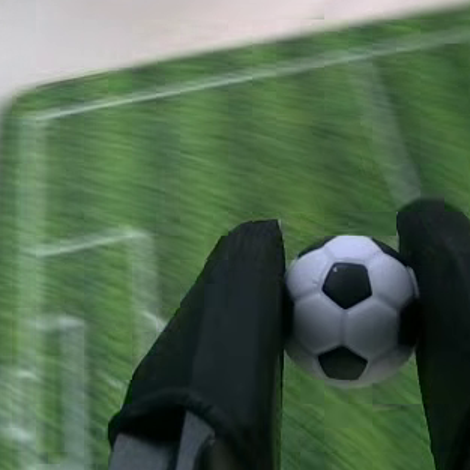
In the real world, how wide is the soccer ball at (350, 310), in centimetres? 1.6 cm
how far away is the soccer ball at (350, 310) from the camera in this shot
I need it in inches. 3.2 in
